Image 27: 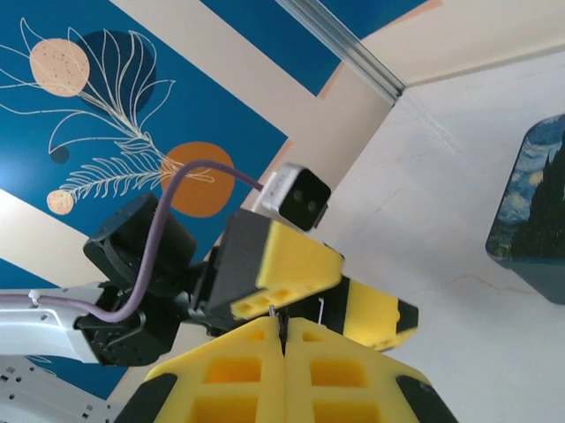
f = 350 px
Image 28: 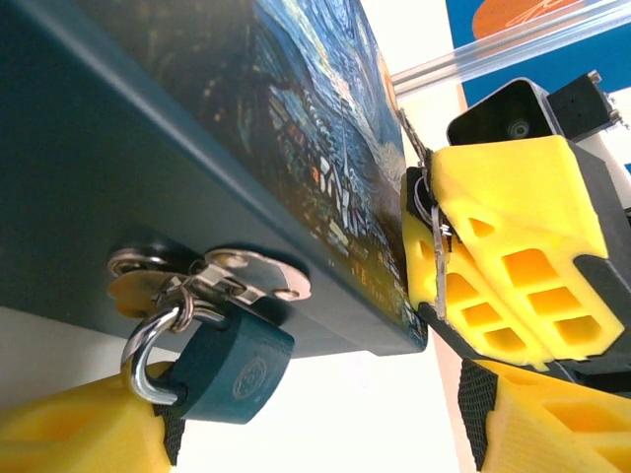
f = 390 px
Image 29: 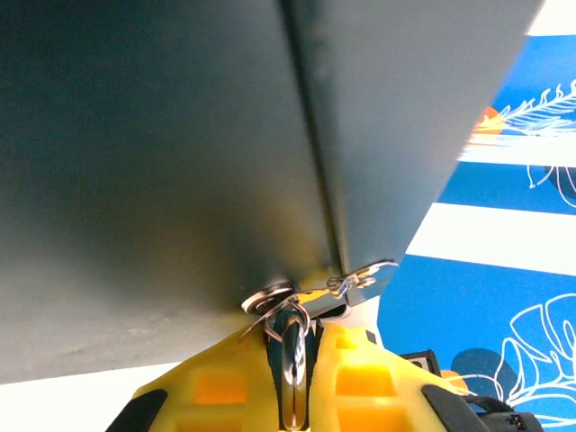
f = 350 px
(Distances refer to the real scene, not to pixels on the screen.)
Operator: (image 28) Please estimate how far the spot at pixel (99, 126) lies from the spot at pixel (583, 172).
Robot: 98 millimetres
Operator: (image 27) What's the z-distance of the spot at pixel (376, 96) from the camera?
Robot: 793 millimetres
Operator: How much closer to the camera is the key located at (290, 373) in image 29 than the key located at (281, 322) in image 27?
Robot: 21 millimetres
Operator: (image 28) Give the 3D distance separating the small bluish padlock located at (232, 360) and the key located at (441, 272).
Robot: 53 millimetres
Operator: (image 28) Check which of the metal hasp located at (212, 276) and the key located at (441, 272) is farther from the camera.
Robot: the key
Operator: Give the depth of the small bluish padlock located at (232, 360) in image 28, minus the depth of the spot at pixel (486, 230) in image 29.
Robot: -597 millimetres
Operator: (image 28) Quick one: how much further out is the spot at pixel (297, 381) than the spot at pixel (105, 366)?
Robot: 88 millimetres
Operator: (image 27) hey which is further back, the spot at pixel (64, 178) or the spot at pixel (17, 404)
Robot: the spot at pixel (64, 178)
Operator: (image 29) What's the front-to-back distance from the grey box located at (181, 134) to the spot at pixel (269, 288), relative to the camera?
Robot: 46 millimetres
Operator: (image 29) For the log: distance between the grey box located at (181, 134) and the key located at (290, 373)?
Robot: 49 millimetres
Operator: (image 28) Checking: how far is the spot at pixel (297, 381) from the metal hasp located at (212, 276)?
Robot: 140 millimetres
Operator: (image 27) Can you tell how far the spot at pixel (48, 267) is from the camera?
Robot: 701 millimetres
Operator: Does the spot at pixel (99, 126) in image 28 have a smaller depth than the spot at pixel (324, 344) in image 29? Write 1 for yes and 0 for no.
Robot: 1
